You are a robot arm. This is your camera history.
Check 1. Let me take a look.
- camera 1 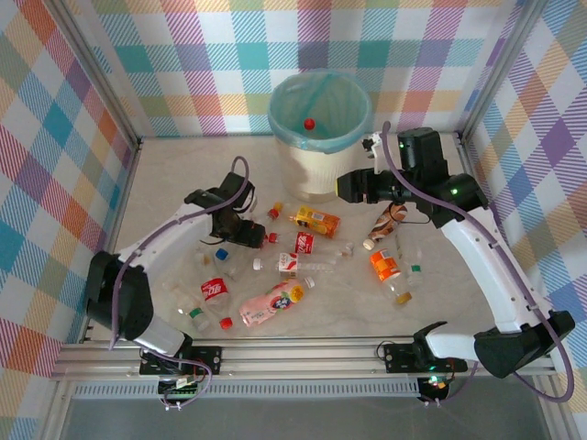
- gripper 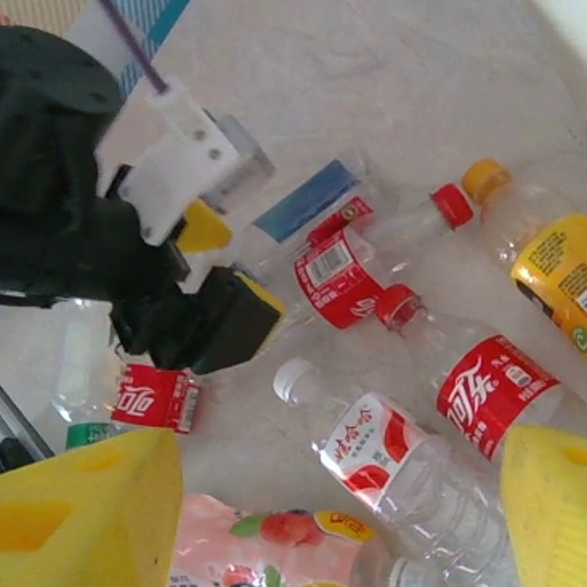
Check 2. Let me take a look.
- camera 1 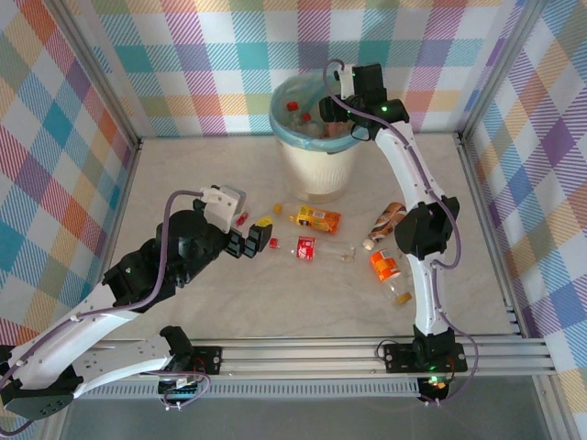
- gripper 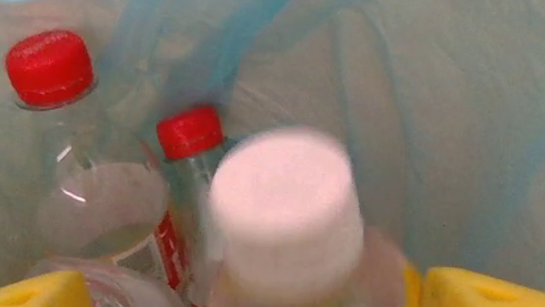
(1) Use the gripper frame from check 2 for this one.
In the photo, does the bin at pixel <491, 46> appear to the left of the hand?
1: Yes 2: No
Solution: 2
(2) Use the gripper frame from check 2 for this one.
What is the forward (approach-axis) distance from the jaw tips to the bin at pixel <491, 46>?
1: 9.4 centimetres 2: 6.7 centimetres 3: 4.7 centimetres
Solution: 3
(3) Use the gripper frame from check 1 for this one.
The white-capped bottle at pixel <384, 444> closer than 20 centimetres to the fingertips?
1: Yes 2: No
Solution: 2
